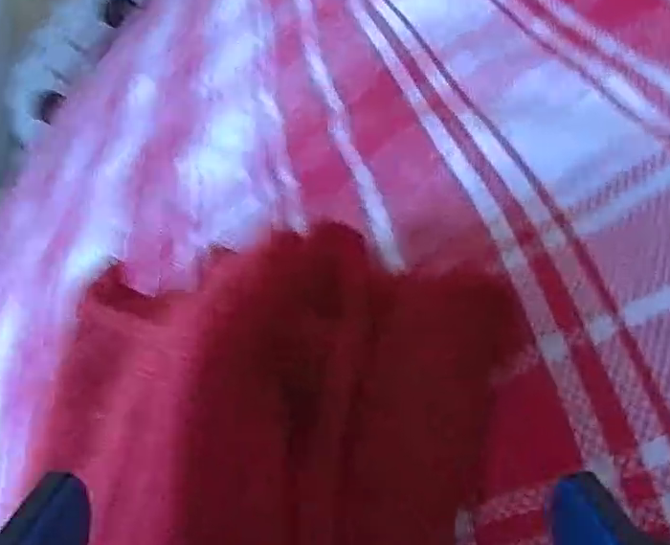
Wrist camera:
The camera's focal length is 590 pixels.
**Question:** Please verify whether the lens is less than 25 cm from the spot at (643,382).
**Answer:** Yes

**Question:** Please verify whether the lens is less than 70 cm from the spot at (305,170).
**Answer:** Yes

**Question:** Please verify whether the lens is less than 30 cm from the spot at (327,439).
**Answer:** Yes

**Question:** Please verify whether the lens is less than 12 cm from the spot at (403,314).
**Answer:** No

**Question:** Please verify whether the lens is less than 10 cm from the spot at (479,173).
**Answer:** No

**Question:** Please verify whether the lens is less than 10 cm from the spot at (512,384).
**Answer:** No

